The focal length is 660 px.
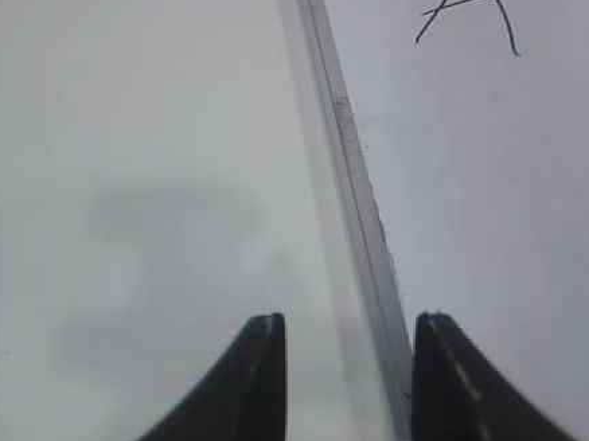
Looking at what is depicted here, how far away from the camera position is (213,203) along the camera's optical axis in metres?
0.413

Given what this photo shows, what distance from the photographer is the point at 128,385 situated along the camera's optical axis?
1.163 feet

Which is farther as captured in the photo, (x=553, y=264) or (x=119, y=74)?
(x=119, y=74)

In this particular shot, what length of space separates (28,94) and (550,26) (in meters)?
0.374

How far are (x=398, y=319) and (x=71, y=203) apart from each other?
0.720 ft

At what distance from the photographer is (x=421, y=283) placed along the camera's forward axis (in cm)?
35.3

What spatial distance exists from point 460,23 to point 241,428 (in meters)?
0.430

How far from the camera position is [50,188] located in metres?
0.437

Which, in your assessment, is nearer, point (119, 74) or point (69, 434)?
point (69, 434)

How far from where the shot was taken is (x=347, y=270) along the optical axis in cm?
37.4

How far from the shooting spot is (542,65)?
42.8 centimetres

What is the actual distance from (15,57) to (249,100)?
193 mm

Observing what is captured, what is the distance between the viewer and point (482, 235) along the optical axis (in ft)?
1.195

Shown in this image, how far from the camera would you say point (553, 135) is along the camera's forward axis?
39.6 centimetres

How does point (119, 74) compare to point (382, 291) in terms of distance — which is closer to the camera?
point (382, 291)

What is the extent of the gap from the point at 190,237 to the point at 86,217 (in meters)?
0.069

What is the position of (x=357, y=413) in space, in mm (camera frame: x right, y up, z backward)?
(31, -94, -329)

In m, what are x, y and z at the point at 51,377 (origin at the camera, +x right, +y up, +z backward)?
(-0.127, -0.082, -0.363)

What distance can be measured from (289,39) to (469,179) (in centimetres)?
18.5

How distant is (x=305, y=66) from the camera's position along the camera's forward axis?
1.541 feet

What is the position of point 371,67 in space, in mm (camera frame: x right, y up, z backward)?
(53, 105, -447)
